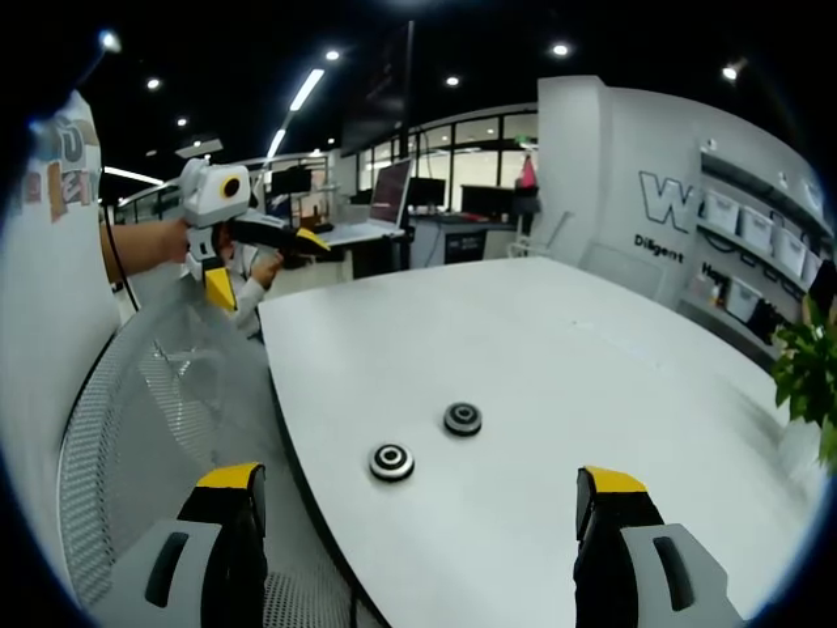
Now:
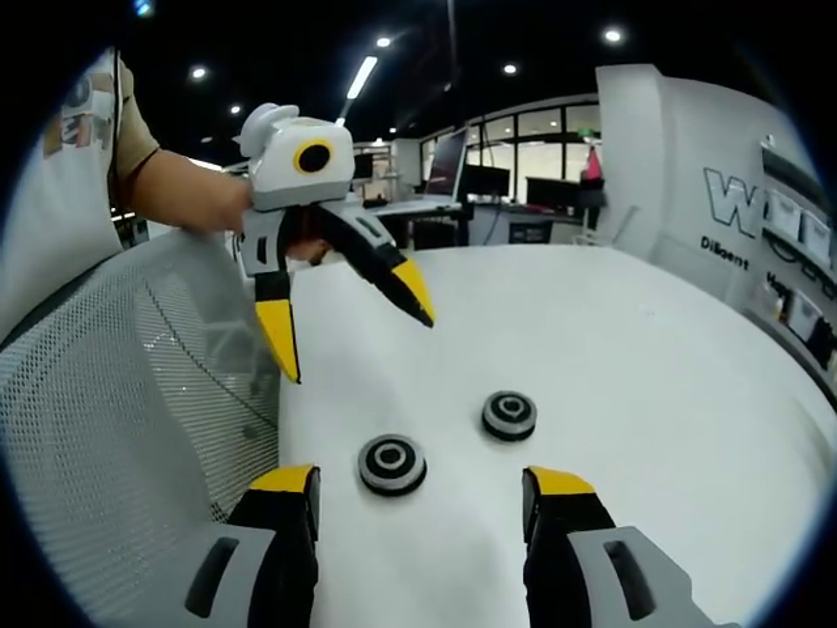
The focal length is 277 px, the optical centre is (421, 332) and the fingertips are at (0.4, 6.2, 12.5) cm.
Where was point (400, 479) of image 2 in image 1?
[398, 470]
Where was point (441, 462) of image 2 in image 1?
[421, 457]
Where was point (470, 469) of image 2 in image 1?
[441, 460]
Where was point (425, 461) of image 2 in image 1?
[413, 457]
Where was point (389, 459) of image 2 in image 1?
[389, 457]
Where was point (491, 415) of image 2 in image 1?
[450, 420]
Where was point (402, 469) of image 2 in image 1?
[399, 463]
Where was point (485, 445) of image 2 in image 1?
[449, 440]
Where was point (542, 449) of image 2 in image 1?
[488, 440]
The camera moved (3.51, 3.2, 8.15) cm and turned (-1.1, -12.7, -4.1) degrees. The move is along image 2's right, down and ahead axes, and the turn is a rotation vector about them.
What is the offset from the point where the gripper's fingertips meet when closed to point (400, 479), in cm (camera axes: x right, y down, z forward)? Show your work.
Same point in image 1: (398, 470)
Lens distortion: small
With the camera's turn undone = (398, 470) rotated by (1.1, 12.7, 4.1) degrees = (450, 464)
Shift in x = 450 − 400 = 50 px
Pixels from centre = 450 − 421 = 29 px
Depth = (focal length × move right − pixels from centre × move ahead) / shift = (277 × 3.51 − 29 × 8.15) / 50 = (972.27 − 236.35) / 50 = 735.92 / 50 = 14.7 cm
Right of the camera ≈ -1.2 cm
Down from the camera ≈ 8.6 cm
From the fingertips = (right, down, depth) − fingertips = (-1.2, 8.6, 14.7) − (0.4, 6.2, 12.5) = (-1.6, 2.4, 2.2) cm
Between the fingers? no
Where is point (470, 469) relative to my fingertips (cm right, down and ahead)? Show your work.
Same point in image 1: (441, 460)
Lens distortion: too large to triangulate
Depth by eye ≈ 17.2 cm
Right of the camera ≈ 3.3 cm
Down from the camera ≈ 9.4 cm
From the fingertips = (right, down, depth) − fingertips = (3.3, 9.4, 17.2) − (0.4, 6.2, 12.5) = (2.9, 3.2, 4.7) cm
Between the fingers? no
